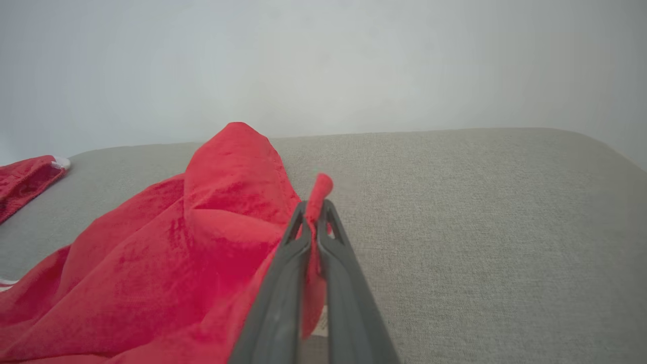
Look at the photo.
Give me the depth of the spot at (539,349). A rough figure will do. 16 cm
depth of the spot at (317,17)
A rough figure will do. 47 cm
Depth estimate for the spot at (224,190), please. A rough figure will do. 23 cm
What distance is the spot at (445,234) from the camera at? A rough figure will do. 23 cm
